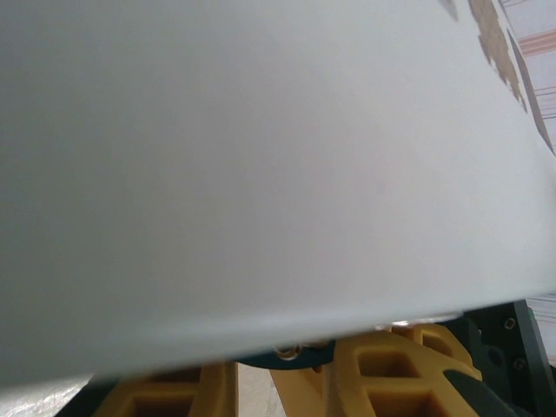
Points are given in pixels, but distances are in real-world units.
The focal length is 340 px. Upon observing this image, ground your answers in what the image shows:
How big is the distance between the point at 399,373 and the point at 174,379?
4.3cm

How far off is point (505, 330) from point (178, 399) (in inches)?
5.03

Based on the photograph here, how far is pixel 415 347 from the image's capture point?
0.07m

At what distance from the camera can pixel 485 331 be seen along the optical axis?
5.19 inches

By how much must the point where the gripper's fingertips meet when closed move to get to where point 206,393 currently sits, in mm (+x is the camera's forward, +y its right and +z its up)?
(-35, -13, 2)

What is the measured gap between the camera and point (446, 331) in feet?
0.39

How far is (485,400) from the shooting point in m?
0.05

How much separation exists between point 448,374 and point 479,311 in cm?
9.7

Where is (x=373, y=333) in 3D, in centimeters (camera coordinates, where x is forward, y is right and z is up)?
(7.4, 2.2, -2.8)

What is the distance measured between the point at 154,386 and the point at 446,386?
0.05 m

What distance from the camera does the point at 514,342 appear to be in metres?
0.12

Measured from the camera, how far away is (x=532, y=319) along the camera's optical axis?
0.438 ft

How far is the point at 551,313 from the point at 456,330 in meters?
0.60

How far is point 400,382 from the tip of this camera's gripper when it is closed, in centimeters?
4.1

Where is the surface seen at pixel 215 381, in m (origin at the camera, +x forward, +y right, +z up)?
(0.060, -0.011, -0.031)

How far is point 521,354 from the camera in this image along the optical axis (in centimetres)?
12.0

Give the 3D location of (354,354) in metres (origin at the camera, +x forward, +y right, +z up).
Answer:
(0.068, 0.016, -0.030)

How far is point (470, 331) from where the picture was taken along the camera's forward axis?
121 millimetres

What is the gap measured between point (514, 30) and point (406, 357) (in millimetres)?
691

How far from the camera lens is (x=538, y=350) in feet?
0.41
